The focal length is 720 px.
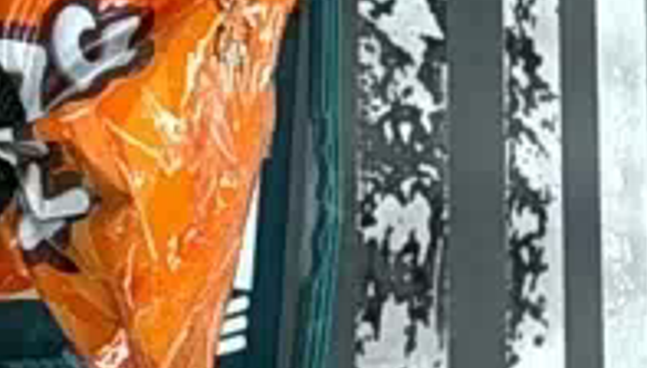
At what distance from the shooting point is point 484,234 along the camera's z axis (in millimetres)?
2236

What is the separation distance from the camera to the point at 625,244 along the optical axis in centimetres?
306.8

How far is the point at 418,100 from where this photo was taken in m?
1.983

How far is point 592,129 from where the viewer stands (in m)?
2.842

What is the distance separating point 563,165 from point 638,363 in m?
1.039

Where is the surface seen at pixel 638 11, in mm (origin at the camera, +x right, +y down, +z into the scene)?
(1375, -766, 3245)

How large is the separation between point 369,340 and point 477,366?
1.728ft

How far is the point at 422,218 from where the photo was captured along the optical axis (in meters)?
1.992

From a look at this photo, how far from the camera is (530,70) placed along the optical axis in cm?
247.4

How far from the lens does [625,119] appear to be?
3104mm

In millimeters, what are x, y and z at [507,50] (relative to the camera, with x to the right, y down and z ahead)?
(588, -435, 2362)

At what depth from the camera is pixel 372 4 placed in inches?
72.41

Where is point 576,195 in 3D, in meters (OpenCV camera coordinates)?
(0.916, 0.037, 2.728)

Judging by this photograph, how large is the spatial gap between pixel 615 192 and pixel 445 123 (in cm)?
125.3

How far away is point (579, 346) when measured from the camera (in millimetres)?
2712

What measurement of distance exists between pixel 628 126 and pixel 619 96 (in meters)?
0.151

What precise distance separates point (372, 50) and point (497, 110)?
0.638 meters
